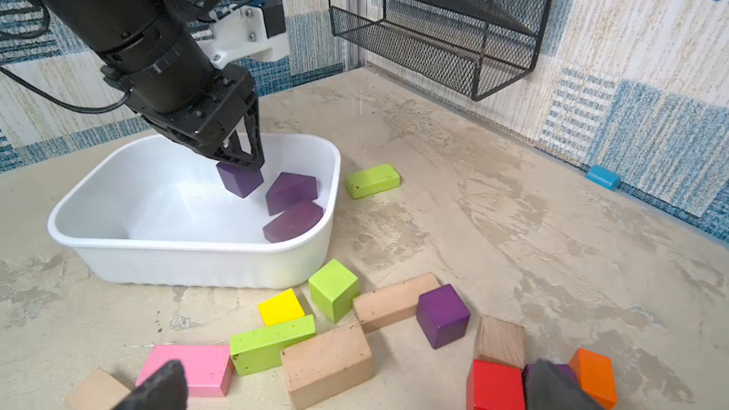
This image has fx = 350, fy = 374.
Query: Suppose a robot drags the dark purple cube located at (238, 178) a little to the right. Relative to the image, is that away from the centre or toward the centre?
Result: toward the centre
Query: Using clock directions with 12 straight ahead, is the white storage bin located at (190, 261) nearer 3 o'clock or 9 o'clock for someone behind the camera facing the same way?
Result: 9 o'clock
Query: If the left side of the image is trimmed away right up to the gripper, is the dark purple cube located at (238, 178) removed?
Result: yes
